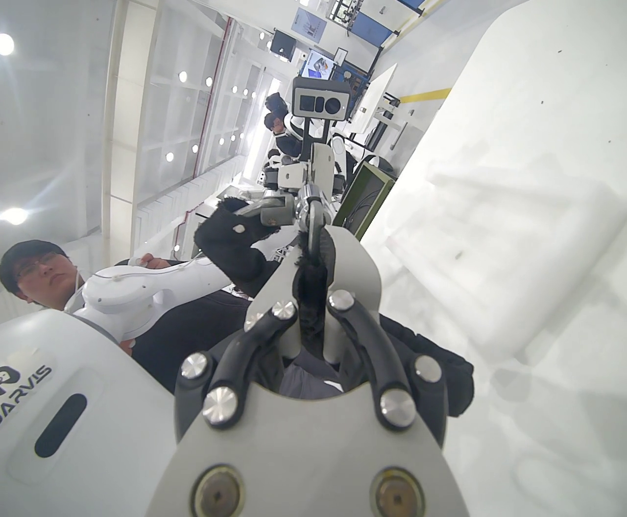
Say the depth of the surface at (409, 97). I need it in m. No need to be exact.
2.83 metres
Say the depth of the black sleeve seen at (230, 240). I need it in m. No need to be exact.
0.24 metres
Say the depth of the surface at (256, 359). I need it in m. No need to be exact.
0.07 metres
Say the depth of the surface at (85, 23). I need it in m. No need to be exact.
2.24 metres
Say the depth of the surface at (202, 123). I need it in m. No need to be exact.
5.18 metres
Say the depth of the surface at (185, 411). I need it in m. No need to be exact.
0.06 metres
